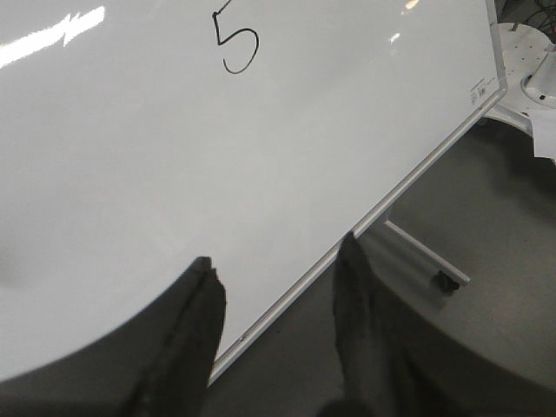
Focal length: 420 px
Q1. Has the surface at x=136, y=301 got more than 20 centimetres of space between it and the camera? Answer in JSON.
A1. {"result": true}

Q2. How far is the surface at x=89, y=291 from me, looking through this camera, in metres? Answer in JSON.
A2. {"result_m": 0.366}

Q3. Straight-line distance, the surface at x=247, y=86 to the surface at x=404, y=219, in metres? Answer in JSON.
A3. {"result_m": 1.131}

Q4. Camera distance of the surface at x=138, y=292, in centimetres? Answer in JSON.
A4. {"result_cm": 39.4}

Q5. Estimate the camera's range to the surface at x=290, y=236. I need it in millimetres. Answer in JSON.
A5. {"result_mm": 496}

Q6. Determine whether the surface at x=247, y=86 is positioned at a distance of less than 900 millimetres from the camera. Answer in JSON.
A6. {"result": true}

